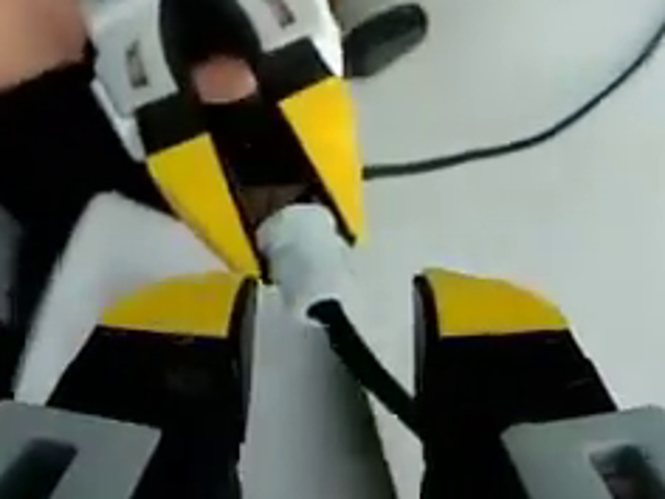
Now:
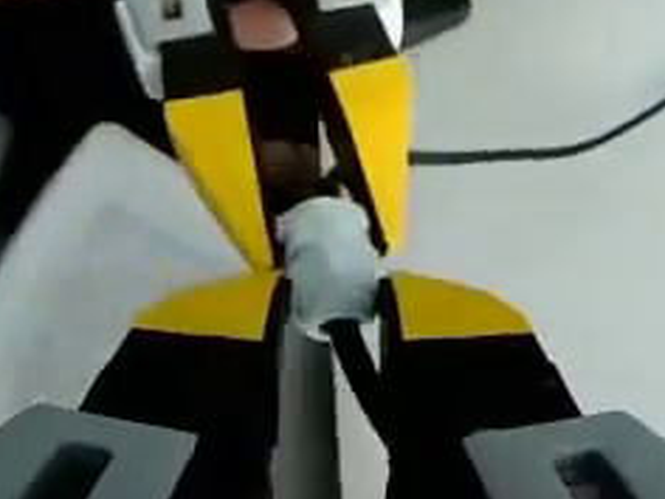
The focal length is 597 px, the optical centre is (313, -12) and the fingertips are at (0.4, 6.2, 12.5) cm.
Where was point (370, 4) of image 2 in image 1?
[307, 37]
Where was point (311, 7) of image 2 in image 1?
[257, 51]
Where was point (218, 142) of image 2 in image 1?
[197, 181]
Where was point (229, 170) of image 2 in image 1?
[211, 203]
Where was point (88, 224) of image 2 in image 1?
[100, 285]
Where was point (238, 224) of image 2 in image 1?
[228, 249]
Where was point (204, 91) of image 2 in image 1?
[177, 141]
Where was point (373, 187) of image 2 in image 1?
[333, 190]
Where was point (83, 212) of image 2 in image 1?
[93, 276]
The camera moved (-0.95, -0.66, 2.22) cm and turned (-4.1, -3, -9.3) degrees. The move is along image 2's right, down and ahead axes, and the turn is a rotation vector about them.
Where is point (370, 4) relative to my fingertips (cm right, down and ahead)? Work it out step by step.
Same point in image 1: (307, 37)
Lens distortion: small
Without the rotation = (307, 37) rotated by (4.1, 3, 9.3) degrees = (334, -5)
Parallax in x = 334 - 370 = -36 px
Pixels from centre = 334 - 313 = 21 px
Depth = (focal length · move right - pixels from centre · move ahead) / parallax = (597 · (-0.95) - 21 · 2.22) / (-36) = (-567.15 - 46.62) / (-36) = -613.77 / (-36) = 17.0 cm
Right of the camera = (x - centre x) · depth / focal length = (370 - 313) · 17.0 / 597 = 1.6 cm
Down from the camera = (y - centre y) · depth / focal length = (4 - (-12)) · 17.0 / 597 = 0.5 cm
From the fingertips = (right, down, depth) - fingertips = (1.6, 0.5, 17.0) - (0.4, 6.2, 12.5) = (1.2, -5.7, 4.5) cm
Between the fingers? no
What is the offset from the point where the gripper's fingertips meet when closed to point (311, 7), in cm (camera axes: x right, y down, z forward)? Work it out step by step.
Same point in image 1: (257, 51)
Lens distortion: small
Without the rotation = (257, 51) rotated by (4.1, 3, 9.3) degrees = (283, 1)
Parallax in x = 283 - 311 = -28 px
Pixels from centre = 283 - 313 = -30 px
Depth = (focal length · move right - pixels from centre · move ahead) / parallax = (597 · (-0.95) - (-30) · 2.22) / (-28) = (-567.15 - (-66.6)) / (-28) = -500.55 / (-28) = 17.9 cm
Right of the camera = (x - centre x) · depth / focal length = (311 - 313) · 17.9 / 597 = -0.1 cm
Down from the camera = (y - centre y) · depth / focal length = (7 - (-12)) · 17.9 / 597 = 0.6 cm
From the fingertips = (right, down, depth) - fingertips = (-0.1, 0.6, 17.9) - (0.4, 6.2, 12.5) = (-0.5, -5.6, 5.4) cm
Between the fingers? no
